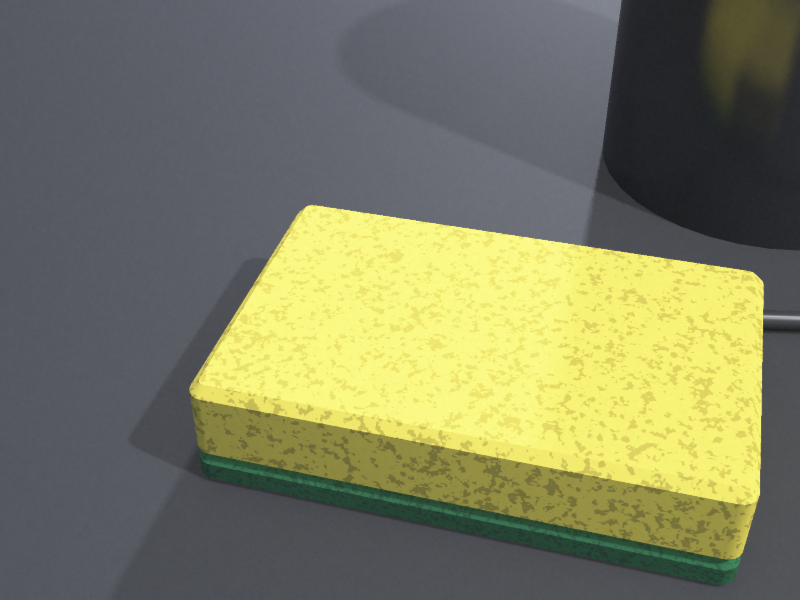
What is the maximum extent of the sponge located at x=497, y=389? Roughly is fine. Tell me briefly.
0.10 m end to end.

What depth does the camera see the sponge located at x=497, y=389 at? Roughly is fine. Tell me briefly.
About 0.20 m from the camera.

